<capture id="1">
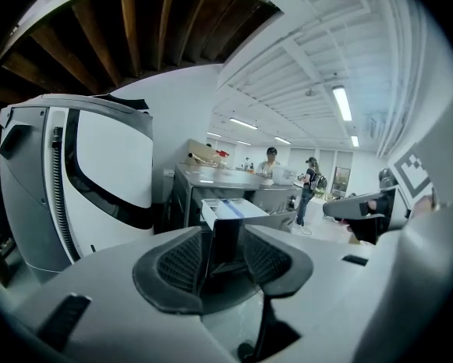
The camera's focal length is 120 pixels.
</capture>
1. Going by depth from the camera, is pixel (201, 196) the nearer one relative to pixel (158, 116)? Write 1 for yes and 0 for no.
1
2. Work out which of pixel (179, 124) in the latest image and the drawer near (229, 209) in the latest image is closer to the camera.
drawer near (229, 209) in the latest image
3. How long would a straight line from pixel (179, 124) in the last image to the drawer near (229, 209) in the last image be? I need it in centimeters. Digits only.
153.7
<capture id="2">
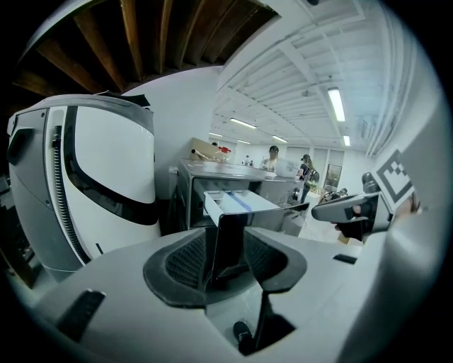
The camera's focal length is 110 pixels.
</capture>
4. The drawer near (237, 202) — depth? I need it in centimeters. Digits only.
25.5
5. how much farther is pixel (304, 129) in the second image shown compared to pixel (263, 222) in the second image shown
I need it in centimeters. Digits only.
332.1
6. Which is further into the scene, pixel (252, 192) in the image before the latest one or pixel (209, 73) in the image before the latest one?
pixel (209, 73) in the image before the latest one
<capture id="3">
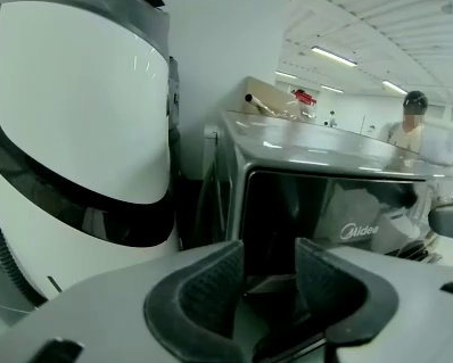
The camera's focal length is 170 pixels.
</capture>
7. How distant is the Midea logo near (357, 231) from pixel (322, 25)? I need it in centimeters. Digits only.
350.3
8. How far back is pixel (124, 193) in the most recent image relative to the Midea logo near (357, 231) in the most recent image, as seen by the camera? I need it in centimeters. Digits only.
16.4
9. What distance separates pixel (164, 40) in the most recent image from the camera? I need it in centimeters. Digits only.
31.1
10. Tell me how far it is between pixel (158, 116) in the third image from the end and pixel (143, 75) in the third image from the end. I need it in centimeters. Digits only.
55.8
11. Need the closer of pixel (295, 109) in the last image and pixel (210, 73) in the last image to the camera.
pixel (295, 109) in the last image
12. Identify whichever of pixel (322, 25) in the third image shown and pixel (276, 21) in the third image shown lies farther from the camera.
pixel (322, 25) in the third image shown
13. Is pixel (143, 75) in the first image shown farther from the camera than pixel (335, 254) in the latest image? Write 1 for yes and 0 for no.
1
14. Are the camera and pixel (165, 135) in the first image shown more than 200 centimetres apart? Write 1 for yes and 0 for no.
0
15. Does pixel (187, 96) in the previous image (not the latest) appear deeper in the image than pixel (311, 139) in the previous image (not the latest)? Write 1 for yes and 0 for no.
0
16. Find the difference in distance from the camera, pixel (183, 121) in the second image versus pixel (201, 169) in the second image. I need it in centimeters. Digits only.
102.8
